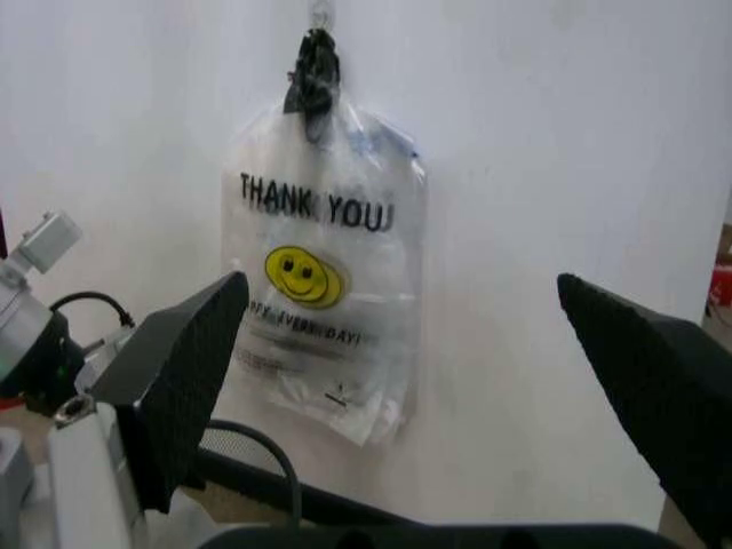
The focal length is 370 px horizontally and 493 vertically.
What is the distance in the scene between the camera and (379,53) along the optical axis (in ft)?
1.702

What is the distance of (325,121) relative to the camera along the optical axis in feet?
1.741

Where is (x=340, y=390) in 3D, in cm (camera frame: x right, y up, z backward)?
(-3.4, -13.0, -56.9)

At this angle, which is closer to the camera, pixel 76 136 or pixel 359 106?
pixel 359 106

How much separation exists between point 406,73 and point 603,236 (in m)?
0.302

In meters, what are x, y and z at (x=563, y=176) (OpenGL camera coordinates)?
(0.256, 0.097, -0.471)

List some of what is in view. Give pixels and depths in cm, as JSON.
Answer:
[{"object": "garbage bag", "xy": [325, 286], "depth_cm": 55.7}]

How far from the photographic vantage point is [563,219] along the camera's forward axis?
0.478m

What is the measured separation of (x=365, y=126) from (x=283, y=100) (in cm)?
14.5

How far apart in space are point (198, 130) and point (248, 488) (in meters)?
0.504

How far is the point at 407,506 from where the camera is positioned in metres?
0.613

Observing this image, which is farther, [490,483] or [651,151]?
[490,483]

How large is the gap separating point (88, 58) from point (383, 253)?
626 mm

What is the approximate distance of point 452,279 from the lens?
534 mm

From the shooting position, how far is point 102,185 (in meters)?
0.719

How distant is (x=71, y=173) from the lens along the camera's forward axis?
74.0 centimetres

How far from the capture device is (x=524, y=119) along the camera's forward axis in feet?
1.557

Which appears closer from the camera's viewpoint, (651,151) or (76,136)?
(651,151)
